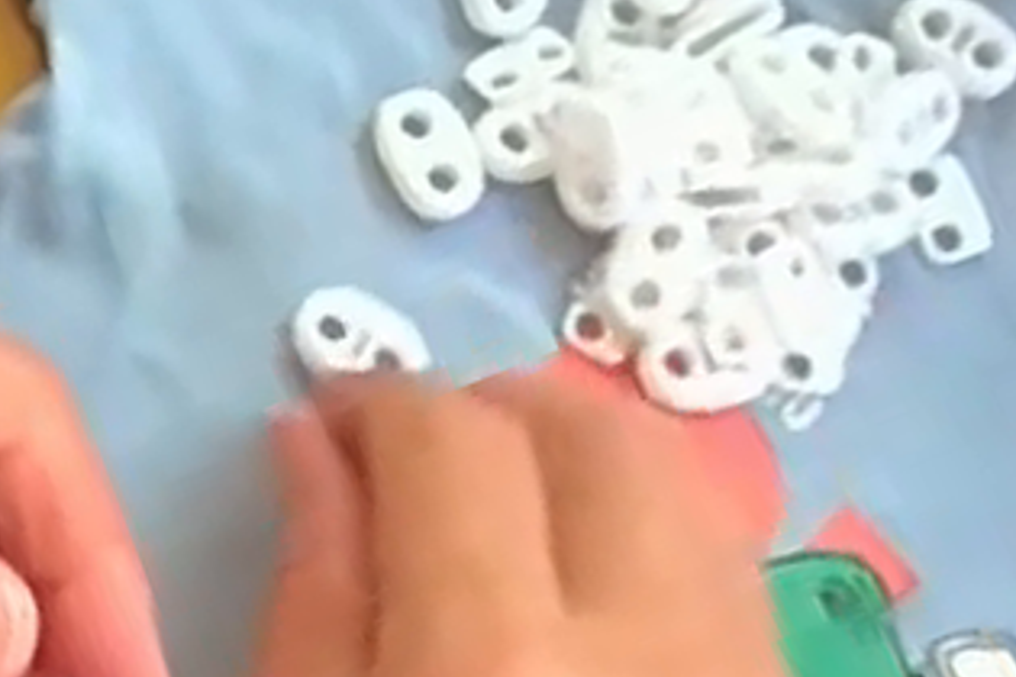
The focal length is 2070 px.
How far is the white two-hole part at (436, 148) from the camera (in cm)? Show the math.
Opposite edges: (397, 93), (460, 217)
Actual size ≈ 2.4 cm
Size in pixels = √((460 - 397)² + (217 - 93)²) = 139 px
Depth = focal length · actual size / size in pixels = 2070 · 2.4 / 139 = 35.7 cm
